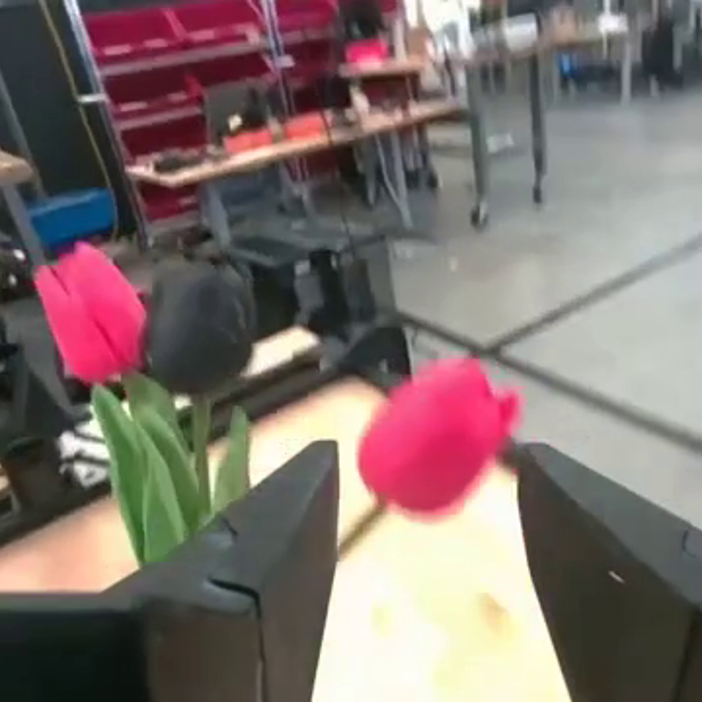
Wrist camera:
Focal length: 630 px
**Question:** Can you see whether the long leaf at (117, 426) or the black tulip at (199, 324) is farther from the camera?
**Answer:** The long leaf.

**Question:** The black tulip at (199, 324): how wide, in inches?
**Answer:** Maybe 1.3 inches.

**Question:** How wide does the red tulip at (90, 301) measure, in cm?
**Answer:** Maybe 3.0 centimetres.

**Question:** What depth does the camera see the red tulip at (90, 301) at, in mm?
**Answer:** Approximately 211 millimetres.

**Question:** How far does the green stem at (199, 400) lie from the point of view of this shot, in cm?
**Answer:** About 21.0 centimetres from the camera.

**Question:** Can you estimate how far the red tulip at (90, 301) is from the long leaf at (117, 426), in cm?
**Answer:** About 5.3 centimetres apart.

